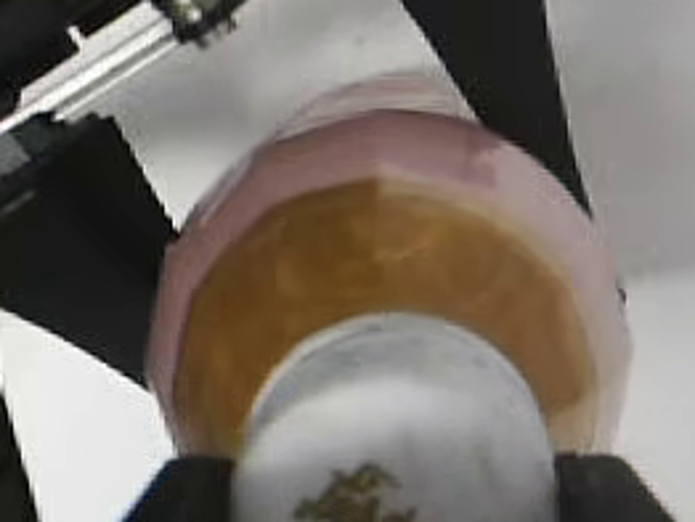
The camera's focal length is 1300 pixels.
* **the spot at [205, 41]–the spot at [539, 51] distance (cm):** 4.7
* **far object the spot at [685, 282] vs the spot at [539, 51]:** spot at [685, 282]
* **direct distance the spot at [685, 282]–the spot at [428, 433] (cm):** 23.2
